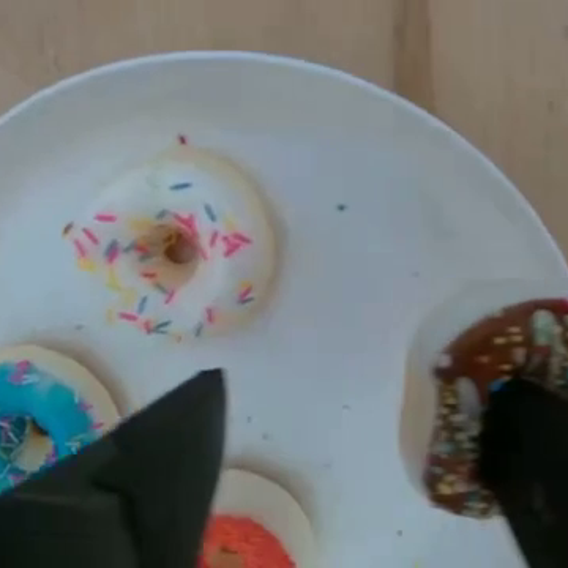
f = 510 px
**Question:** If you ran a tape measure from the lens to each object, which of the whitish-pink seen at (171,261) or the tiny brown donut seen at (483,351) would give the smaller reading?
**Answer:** The tiny brown donut.

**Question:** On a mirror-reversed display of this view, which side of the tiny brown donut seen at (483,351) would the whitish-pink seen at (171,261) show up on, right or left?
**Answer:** Right.

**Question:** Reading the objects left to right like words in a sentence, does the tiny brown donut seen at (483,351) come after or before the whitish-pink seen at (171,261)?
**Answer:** After.

